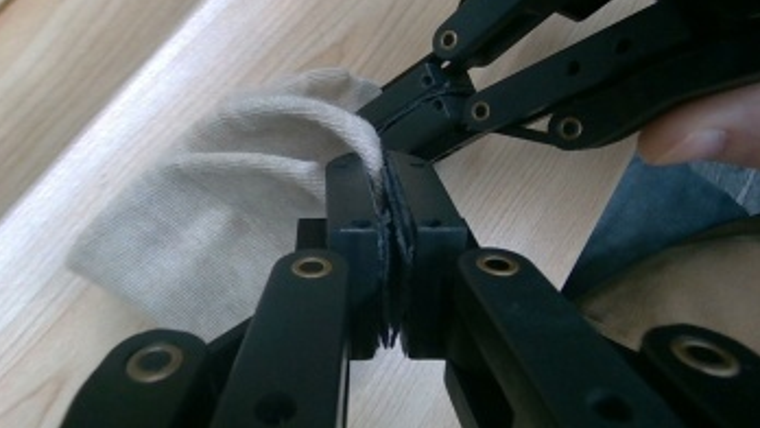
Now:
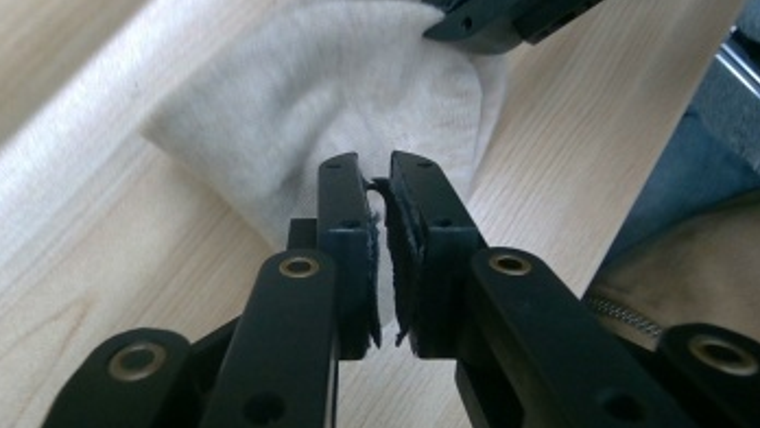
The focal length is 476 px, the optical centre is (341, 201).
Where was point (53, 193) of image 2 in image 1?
[29, 280]
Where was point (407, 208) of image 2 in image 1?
on the gripper
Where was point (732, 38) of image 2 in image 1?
hidden
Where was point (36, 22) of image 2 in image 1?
[12, 124]
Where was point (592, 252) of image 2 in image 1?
hidden
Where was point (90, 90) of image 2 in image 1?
[62, 183]
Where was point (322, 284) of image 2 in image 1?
on the gripper
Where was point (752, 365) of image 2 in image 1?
on the gripper
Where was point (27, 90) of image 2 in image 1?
[4, 187]
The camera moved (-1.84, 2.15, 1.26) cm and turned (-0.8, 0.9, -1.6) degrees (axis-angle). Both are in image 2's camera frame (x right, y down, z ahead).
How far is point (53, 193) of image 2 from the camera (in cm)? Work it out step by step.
Match in image 1: (29, 280)
Lens distortion: small
Without the rotation = (29, 280) rotated by (0.8, -0.9, 1.6) degrees = (17, 265)
Parallax in y = 265 - 193 = 72 px
Pixels from centre = 265 - 201 = 64 px
Depth = (focal length * move down - pixels from centre * move ahead) / parallax = (476 * 2.15 - 64 * 1.26) / 72 = (1023.4 - 80.64) / 72 = 942.76 / 72 = 13.1 cm
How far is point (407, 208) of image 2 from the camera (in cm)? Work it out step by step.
Match in image 1: it moves with the camera, so can't triangulate
Estimated depth ~ 8.6 cm
